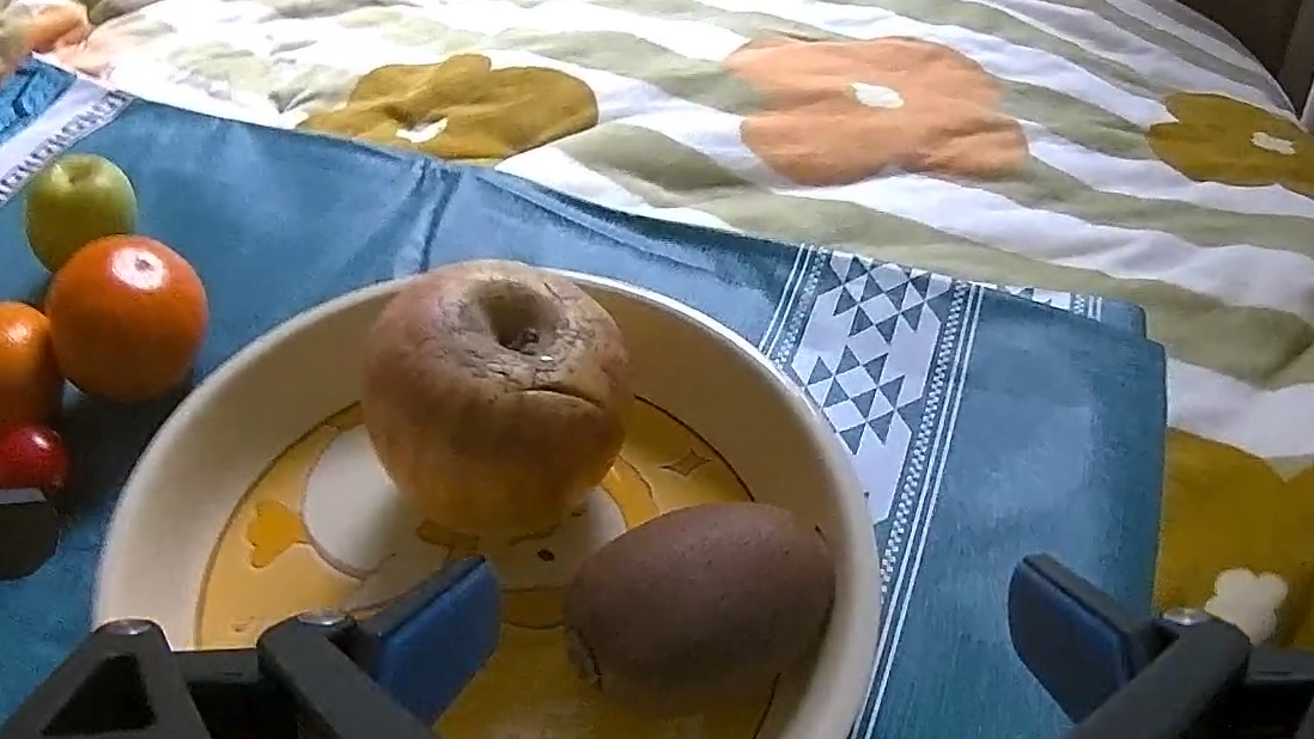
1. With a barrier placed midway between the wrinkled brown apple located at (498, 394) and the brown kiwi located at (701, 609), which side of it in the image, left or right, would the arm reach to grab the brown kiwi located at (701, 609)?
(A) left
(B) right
B
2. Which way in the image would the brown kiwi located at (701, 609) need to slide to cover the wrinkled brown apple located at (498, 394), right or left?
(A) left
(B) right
A
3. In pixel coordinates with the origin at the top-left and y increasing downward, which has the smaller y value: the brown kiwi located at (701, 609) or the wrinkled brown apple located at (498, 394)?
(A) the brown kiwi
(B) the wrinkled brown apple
B
